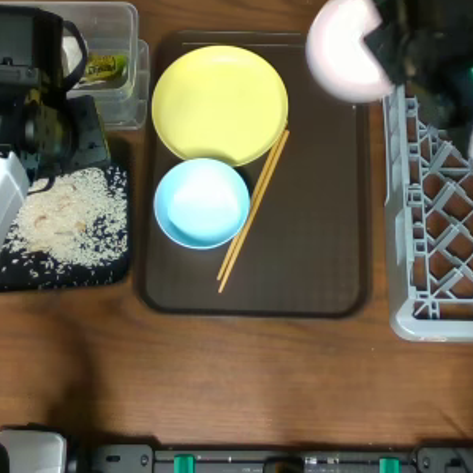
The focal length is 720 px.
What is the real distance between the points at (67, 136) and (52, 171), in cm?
5.9
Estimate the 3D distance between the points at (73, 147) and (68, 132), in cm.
2.6
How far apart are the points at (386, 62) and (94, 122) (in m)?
0.292
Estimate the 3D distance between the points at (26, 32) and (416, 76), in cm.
31.2
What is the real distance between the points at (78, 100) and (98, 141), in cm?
4.4
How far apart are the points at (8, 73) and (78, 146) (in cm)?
13.5
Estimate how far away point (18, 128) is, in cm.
50.3
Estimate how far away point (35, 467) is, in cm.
62.9
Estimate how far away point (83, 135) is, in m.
0.688
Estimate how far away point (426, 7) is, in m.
0.579
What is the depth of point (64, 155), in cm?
65.7
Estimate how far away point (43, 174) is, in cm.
69.6
